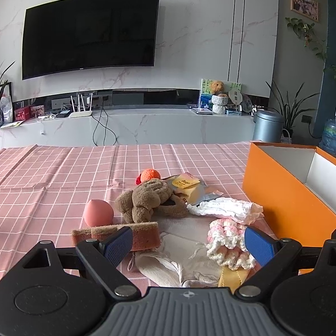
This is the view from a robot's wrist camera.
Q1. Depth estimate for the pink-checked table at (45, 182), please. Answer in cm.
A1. 47.5 cm.

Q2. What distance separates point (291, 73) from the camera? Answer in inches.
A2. 72.0 in.

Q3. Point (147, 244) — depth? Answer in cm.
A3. 26.0 cm.

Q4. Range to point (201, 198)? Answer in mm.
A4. 402 mm.

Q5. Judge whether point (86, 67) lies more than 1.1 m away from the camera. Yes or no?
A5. Yes.

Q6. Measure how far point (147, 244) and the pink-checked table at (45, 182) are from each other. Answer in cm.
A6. 36.4 cm.

